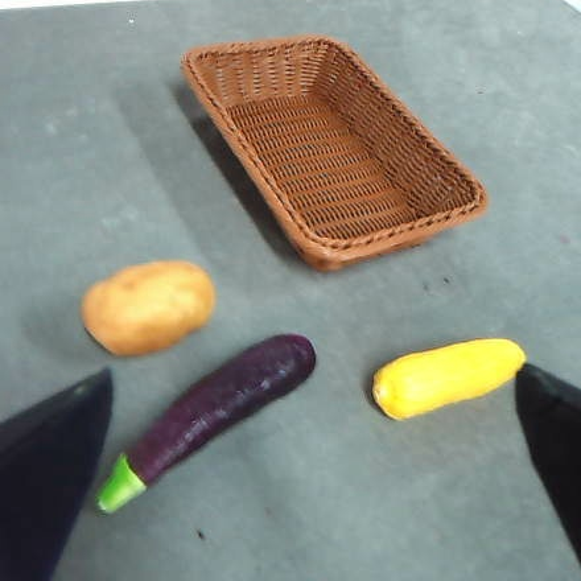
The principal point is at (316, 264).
Position of the eggplant w.r.t. the fingertips, camera axes x right, y down, z forward, in centimeters. -> (-2.6, 4.0, 27.5)
Report the vector from the camera to the potato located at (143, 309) as three numbers in centimeters, with axes x right, y down, z forward. -> (-11.5, 2.9, 39.8)
